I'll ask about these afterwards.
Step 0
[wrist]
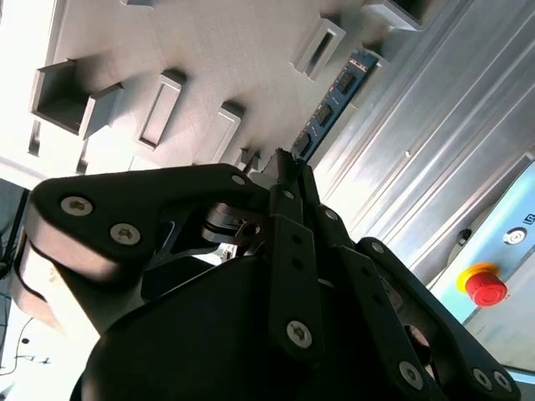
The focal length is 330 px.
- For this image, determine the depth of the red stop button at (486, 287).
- 26.6cm
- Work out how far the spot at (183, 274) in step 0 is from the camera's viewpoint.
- 9.7cm
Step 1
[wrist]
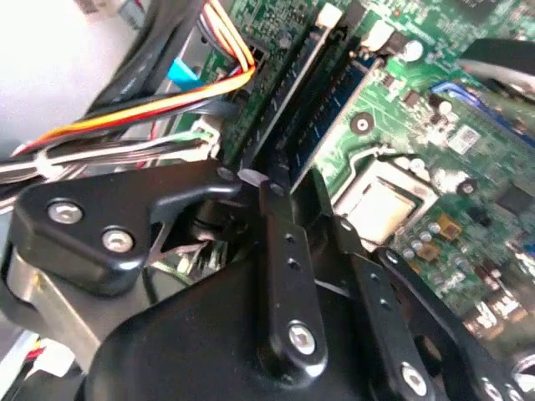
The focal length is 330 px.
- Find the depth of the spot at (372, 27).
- 13.1cm
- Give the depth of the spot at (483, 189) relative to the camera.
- 18.8cm
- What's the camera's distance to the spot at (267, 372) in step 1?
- 6.0cm
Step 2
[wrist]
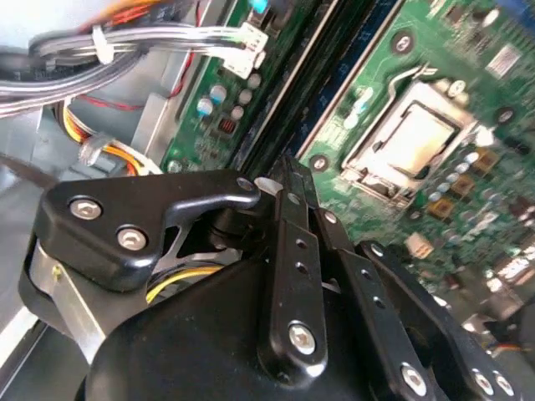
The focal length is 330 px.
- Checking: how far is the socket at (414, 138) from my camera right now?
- 18.5cm
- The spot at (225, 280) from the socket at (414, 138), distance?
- 15.2cm
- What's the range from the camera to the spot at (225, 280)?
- 7.7cm
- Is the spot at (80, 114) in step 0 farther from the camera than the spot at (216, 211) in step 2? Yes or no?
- Yes
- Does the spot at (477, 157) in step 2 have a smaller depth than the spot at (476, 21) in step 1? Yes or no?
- No
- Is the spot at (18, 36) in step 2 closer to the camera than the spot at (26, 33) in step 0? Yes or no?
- Yes
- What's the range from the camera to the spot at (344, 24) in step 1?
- 12.9cm
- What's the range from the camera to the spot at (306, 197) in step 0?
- 13.4cm
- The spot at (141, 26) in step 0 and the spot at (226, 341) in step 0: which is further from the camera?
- The spot at (141, 26) in step 0
